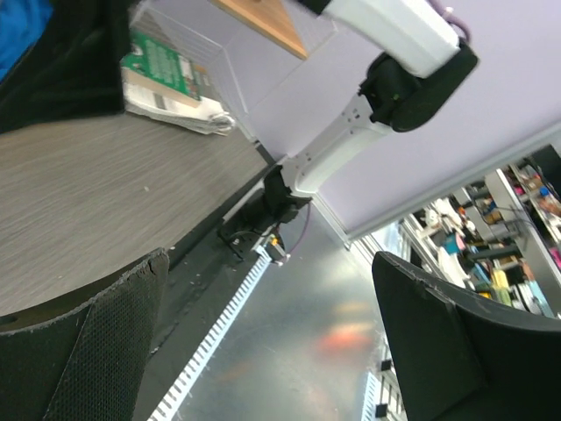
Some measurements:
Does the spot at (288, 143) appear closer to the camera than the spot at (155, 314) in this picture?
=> No.
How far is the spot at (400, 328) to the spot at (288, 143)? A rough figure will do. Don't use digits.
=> Eight hundred forty-one millimetres.
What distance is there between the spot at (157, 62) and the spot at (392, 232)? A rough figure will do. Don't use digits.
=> Nine hundred fifty-two millimetres.
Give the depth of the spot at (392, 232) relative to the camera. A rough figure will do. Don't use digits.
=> One thousand two hundred fifty-four millimetres.
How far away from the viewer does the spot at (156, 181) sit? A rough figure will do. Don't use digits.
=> Five hundred seventy millimetres.
